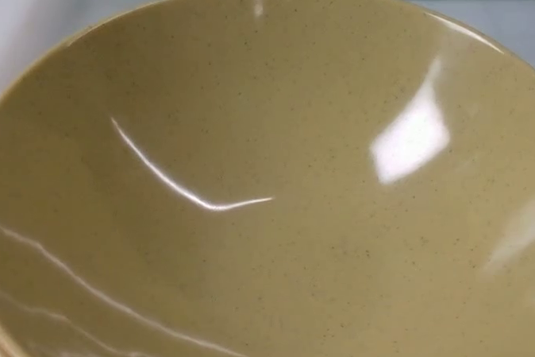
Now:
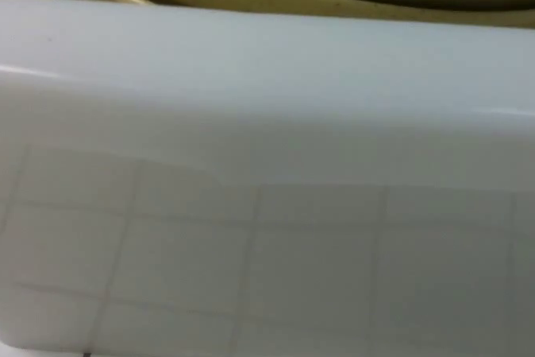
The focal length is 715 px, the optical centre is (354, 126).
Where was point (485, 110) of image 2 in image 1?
out of view
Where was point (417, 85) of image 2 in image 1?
out of view
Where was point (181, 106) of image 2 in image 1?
out of view
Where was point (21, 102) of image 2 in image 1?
out of view
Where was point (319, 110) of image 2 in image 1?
out of view
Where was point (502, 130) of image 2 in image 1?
out of view
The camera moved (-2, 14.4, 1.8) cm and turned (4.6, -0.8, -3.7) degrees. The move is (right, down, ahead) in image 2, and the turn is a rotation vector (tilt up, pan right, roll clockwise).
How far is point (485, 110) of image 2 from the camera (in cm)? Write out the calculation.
Match in image 1: out of view, so can't triangulate
Depth ≈ 12.5 cm
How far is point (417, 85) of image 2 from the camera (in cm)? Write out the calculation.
Match in image 1: out of view, so can't triangulate
Depth ≈ 12.9 cm
